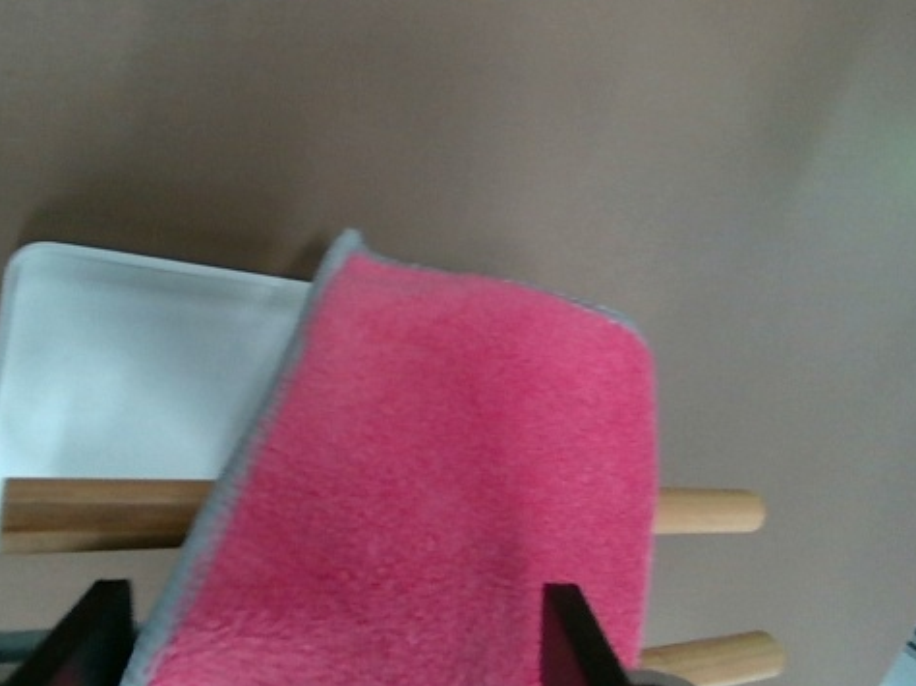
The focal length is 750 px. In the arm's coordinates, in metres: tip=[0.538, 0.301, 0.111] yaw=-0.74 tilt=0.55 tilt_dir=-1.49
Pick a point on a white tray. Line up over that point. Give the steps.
White tray: at (128, 370)
Spot straight below the gripper: (339, 602)
Offset right in the picture ≈ -0.029 m
Offset up in the picture ≈ 0.007 m
Picture right, in the arm's axes = (cos(yaw), sin(yaw)) = (cos(-0.74), sin(-0.74)) = (0.738, -0.674)
Picture up, in the arm's axes = (-sin(yaw), cos(yaw)) = (0.674, 0.738)
Move = offset right × picture right + offset up × picture up = -0.029 × (0.738, -0.674) + 0.007 × (0.674, 0.738) = (-0.017, 0.025) m
Goal = tip + move = (0.538, 0.301) + (-0.017, 0.025) = (0.521, 0.326) m
Length of the move = √((-0.017)² + 0.025²) = 0.030 m
Lined up before moving (within 0.02 m)? 0.030 ≥ 0.02, so no
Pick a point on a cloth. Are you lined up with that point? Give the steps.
Cloth: at (420, 505)
Spot straight below the gripper: (339, 602)
Offset right in the picture ≈ 0.022 m
Offset up in the picture ≈ 0.015 m
Picture right, in the arm's axes = (cos(yaw), sin(yaw)) = (cos(-0.74), sin(-0.74)) = (0.738, -0.674)
Picture up, in the arm's axes = (-sin(yaw), cos(yaw)) = (0.674, 0.738)
Move = offset right × picture right + offset up × picture up = 0.022 × (0.738, -0.674) + 0.015 × (0.674, 0.738) = (0.026, -0.004) m
Goal = tip + move = (0.538, 0.301) + (0.026, -0.004) = (0.564, 0.297) m
Length of the move = √(0.026² + (-0.004)²) = 0.026 m
Lined up (within 0.02 m)? 0.026 ≥ 0.02, so no
